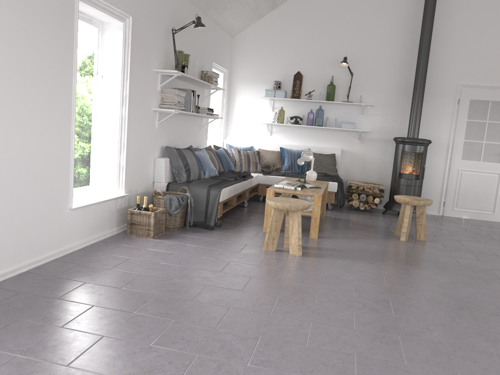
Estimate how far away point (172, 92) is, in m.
4.981
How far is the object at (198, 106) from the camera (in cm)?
574.8
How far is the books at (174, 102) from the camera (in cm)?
499.9
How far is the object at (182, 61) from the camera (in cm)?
530.1
